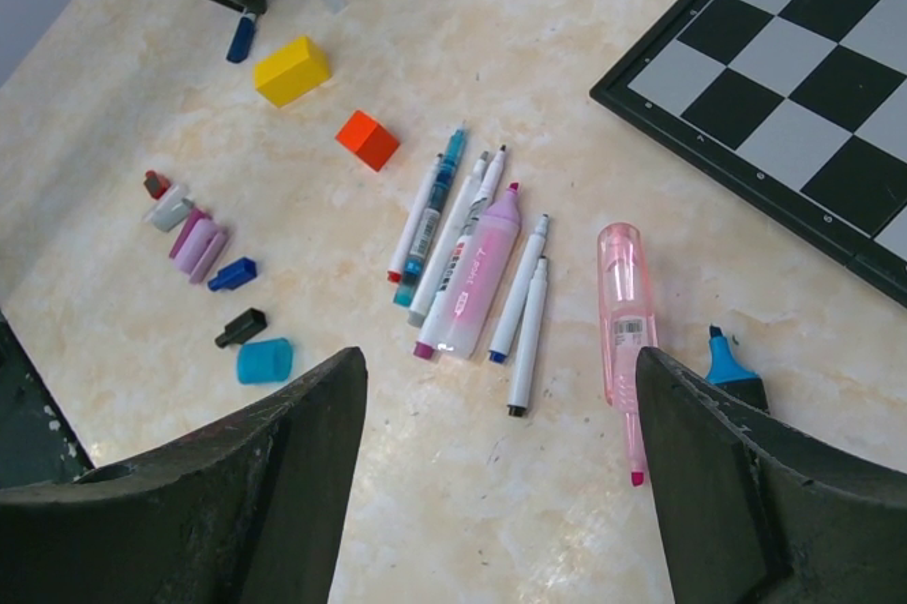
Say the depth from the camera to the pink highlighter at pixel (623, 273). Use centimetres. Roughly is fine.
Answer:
approx. 27 cm
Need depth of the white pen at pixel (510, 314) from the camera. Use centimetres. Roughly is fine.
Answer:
approx. 31 cm
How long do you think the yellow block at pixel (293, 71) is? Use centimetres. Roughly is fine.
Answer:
approx. 5 cm
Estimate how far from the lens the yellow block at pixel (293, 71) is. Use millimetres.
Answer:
approx. 429 mm
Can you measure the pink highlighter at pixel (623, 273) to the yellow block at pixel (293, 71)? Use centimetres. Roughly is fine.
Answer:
approx. 30 cm
